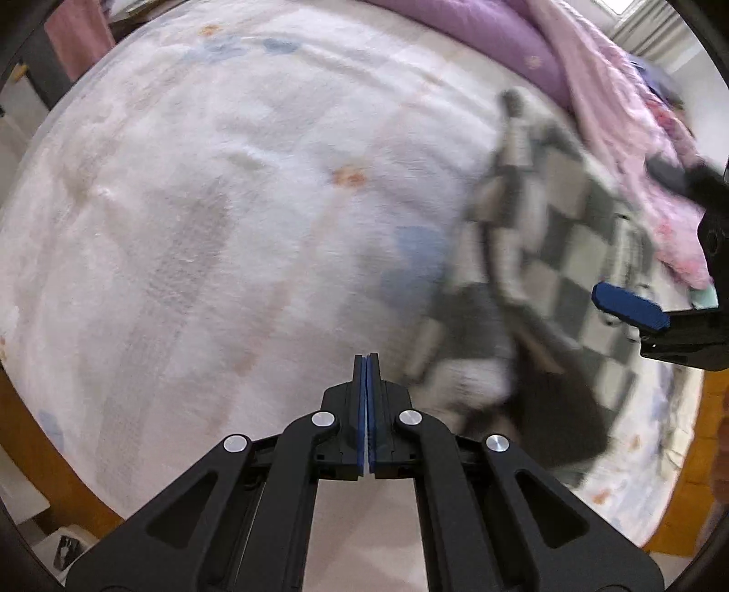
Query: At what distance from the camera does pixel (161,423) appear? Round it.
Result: 24 centimeters
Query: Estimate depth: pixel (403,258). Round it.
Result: 32 centimeters
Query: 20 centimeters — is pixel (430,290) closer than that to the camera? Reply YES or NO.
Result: NO
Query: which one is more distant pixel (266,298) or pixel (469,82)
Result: pixel (469,82)
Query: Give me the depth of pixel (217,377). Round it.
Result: 26 centimeters
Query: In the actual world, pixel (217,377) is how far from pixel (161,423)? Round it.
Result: 10 centimeters
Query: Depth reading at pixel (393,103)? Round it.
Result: 37 centimeters
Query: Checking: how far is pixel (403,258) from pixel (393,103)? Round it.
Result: 26 centimeters
